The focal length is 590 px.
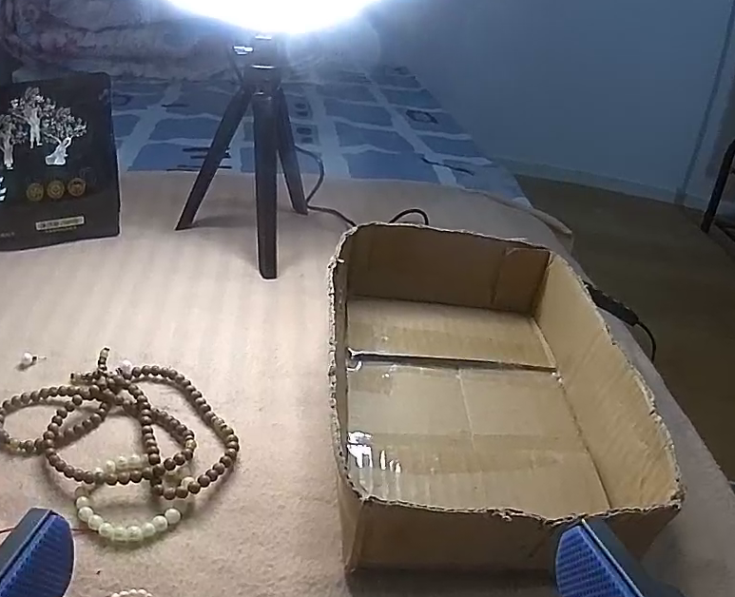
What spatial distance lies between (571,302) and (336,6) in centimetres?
29.2

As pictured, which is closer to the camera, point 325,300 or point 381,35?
point 325,300

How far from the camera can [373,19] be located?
5.332 ft

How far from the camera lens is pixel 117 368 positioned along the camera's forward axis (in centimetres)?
35.8

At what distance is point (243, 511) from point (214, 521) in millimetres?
17

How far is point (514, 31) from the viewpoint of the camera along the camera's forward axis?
1.680m

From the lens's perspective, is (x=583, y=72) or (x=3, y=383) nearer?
(x=3, y=383)

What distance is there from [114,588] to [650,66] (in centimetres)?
210.9

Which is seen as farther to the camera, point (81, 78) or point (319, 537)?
point (81, 78)

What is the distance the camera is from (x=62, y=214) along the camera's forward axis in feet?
1.582

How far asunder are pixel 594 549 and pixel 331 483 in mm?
228

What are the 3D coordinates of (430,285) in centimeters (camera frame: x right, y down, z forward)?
(5.0, -1.0, 46.3)

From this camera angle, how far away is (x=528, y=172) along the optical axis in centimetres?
194.7

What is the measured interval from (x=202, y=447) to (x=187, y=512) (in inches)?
1.84

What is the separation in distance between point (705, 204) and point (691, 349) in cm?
117.1

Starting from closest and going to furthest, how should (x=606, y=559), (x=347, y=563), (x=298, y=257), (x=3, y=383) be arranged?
(x=606, y=559) < (x=347, y=563) < (x=3, y=383) < (x=298, y=257)

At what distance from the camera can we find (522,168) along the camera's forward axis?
1.936 meters

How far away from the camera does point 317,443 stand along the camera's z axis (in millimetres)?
331

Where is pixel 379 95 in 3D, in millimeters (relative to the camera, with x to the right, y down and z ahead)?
(33, -445, 1232)

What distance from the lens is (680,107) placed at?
1.833m

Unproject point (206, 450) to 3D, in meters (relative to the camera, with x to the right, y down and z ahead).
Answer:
(-0.090, 0.085, 0.313)

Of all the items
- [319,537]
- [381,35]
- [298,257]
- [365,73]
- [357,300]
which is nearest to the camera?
[319,537]

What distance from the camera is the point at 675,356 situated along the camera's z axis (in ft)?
3.679
